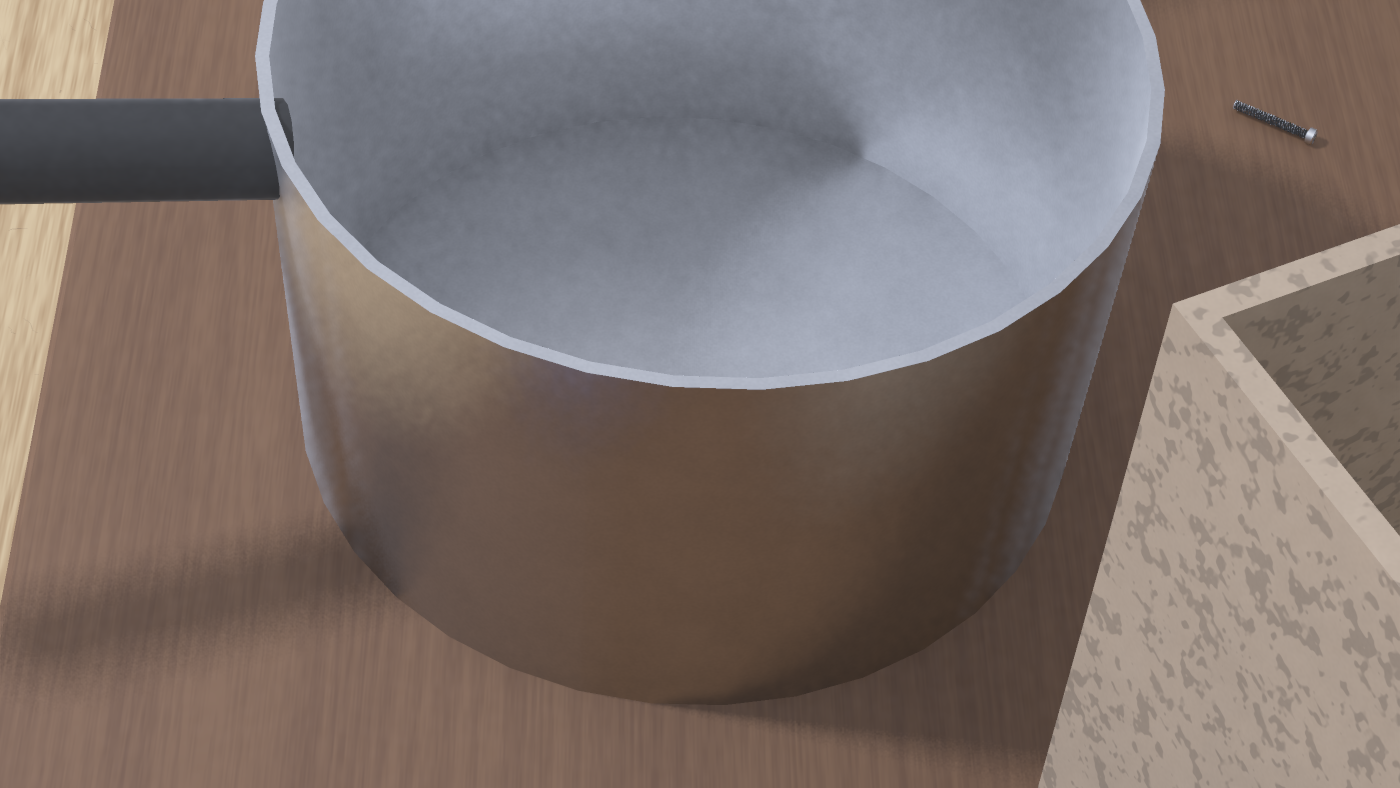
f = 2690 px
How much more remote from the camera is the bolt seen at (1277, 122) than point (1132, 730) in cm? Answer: 28.8
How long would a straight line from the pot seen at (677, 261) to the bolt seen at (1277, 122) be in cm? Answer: 17.9
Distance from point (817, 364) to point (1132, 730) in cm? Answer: 23.2
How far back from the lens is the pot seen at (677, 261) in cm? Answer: 70.3
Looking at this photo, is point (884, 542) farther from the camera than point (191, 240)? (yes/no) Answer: no
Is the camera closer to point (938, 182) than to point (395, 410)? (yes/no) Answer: no
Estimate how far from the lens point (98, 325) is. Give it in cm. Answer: 68.3
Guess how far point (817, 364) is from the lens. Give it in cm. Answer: 68.2
